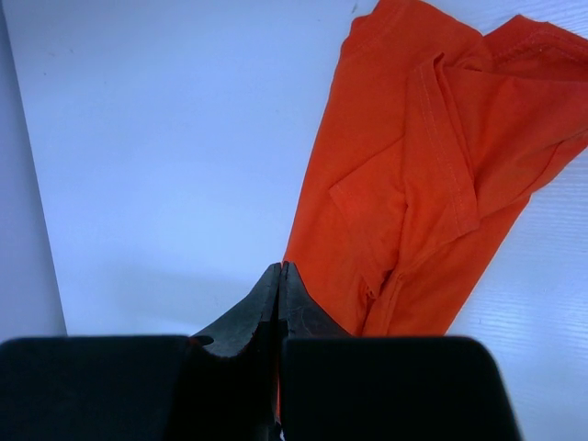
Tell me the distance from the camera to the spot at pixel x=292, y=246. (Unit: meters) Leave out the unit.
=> 0.411
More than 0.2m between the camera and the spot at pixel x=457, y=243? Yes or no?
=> Yes.
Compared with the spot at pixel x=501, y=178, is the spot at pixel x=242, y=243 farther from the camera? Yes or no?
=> Yes.
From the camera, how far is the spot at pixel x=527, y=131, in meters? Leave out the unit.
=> 0.257
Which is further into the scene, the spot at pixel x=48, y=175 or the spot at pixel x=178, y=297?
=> spot at pixel x=48, y=175
